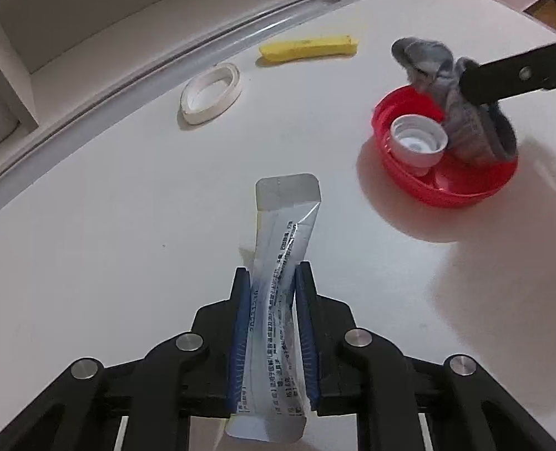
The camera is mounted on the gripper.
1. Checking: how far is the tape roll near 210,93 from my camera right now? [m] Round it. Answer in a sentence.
The z-distance from the camera to the tape roll near 210,93 is 0.23 m.
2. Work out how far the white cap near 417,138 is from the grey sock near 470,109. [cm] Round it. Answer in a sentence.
The 3D distance between the white cap near 417,138 and the grey sock near 470,109 comes to 3 cm.
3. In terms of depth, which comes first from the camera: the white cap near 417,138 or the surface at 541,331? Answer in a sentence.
Comparing the white cap near 417,138 and the surface at 541,331, the smaller distance from the camera belongs to the surface at 541,331.
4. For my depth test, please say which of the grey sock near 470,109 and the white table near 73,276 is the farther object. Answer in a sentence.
Comparing how far the grey sock near 470,109 and the white table near 73,276 are from the camera, the farther is the white table.
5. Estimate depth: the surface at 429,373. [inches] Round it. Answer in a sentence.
The distance between the lens and the surface at 429,373 is 3 in.
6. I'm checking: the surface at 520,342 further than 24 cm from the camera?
nope
